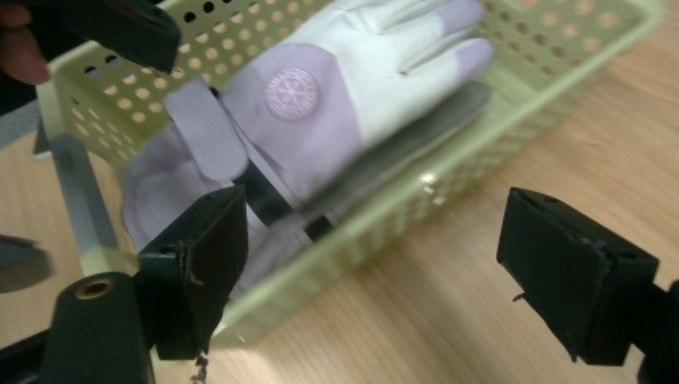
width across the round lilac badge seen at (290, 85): 2.8 centimeters
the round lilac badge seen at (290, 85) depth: 19.3 centimeters
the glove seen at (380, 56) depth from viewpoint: 19.5 centimeters
